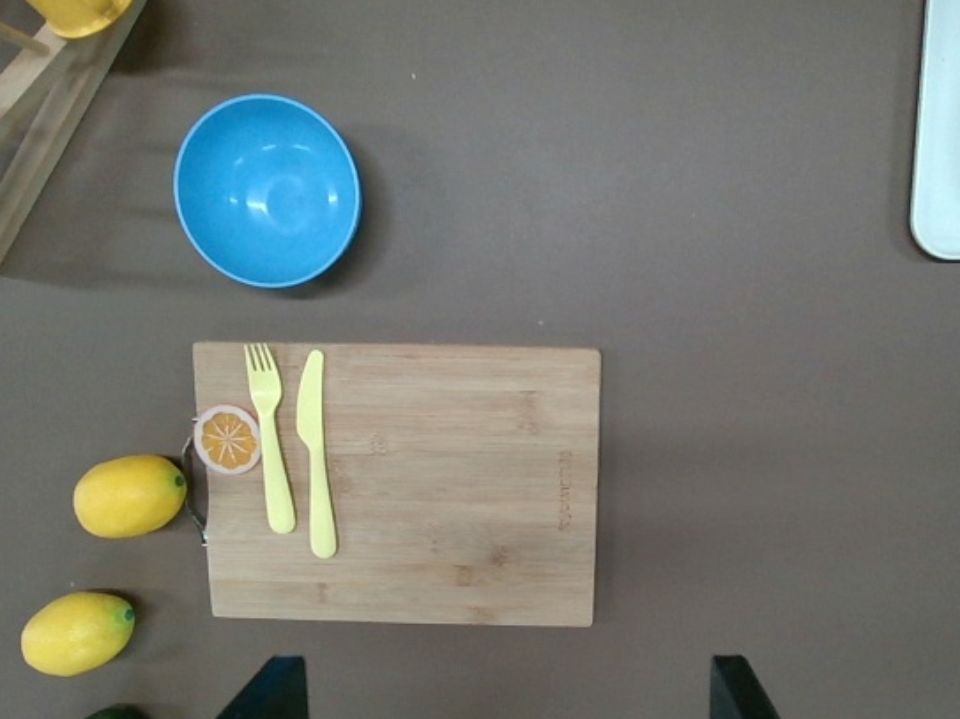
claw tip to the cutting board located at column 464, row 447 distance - 15.8in
